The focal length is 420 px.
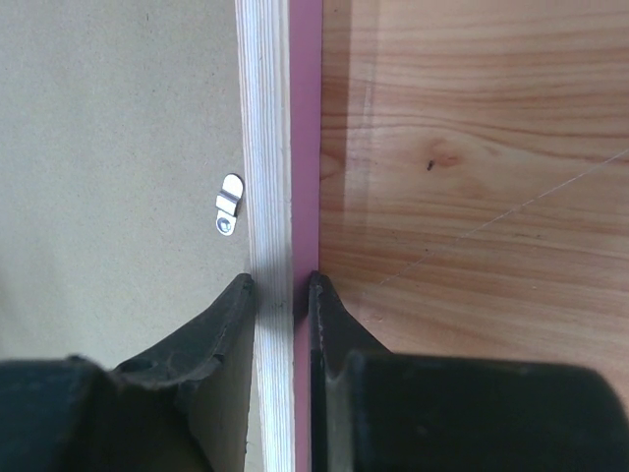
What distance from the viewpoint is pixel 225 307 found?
10.8 centimetres

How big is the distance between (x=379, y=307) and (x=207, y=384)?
0.092 meters

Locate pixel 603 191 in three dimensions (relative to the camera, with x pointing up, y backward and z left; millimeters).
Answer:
(11, -105, -70)

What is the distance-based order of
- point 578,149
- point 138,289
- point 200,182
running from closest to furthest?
point 578,149
point 200,182
point 138,289

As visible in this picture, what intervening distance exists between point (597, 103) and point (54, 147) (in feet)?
0.653

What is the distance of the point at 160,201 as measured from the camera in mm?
165

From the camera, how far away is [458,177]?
0.386 feet

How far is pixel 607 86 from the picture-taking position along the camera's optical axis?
0.317 feet

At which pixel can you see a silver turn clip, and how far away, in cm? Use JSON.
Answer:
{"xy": [228, 205], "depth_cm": 15.0}

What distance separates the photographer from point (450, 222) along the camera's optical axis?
12.4 cm

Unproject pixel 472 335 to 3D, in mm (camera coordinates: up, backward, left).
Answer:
(-31, -135, -49)

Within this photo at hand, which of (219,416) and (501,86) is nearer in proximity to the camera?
(219,416)

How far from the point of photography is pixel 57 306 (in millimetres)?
232

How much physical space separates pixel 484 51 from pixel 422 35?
0.051 ft

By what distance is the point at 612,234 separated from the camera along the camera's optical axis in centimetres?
10.8

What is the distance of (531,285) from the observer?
121mm

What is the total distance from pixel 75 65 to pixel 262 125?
93 millimetres

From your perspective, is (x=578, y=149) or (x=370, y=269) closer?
(x=578, y=149)
